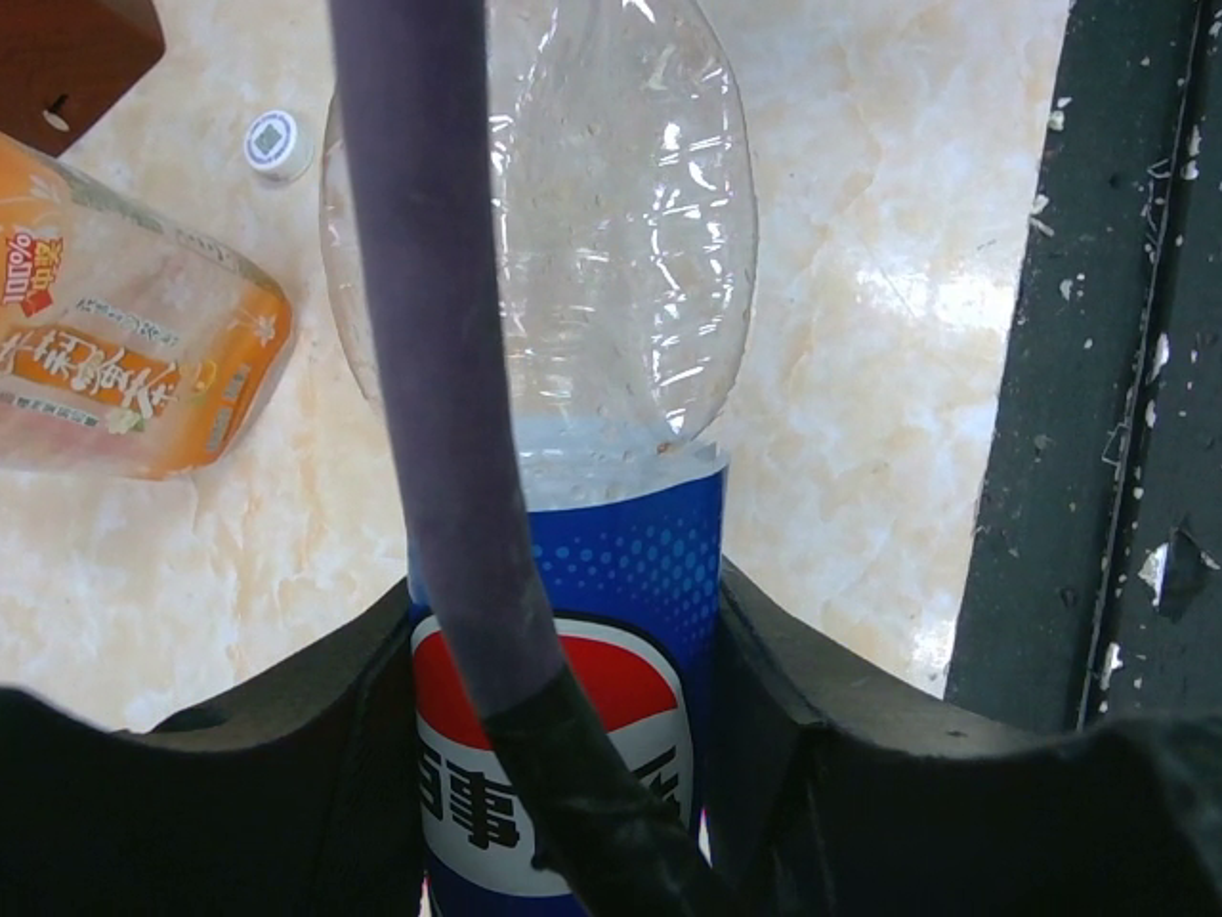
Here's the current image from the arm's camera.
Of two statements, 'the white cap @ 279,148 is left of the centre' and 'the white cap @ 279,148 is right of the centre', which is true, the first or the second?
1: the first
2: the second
1
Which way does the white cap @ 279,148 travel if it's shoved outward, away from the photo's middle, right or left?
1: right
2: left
2
